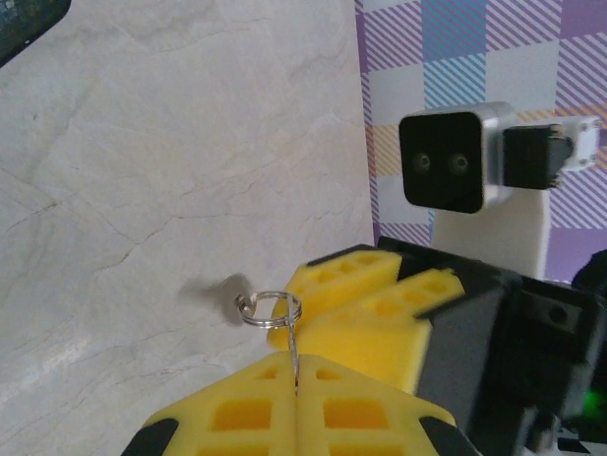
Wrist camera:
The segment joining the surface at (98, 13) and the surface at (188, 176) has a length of four inches.
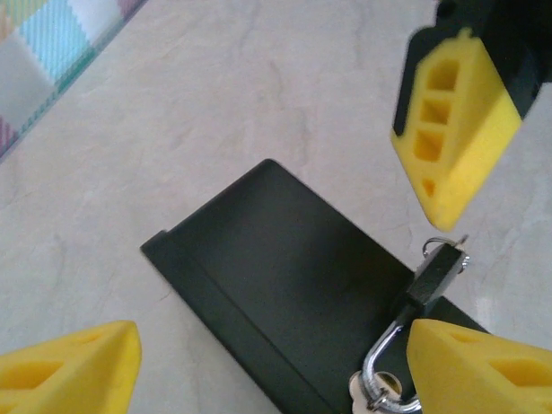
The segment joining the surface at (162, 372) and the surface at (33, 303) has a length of six inches.
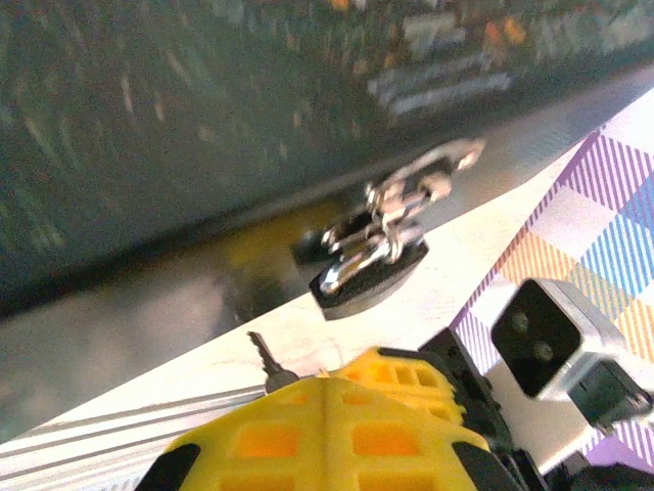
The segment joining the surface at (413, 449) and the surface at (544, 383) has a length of five inches.
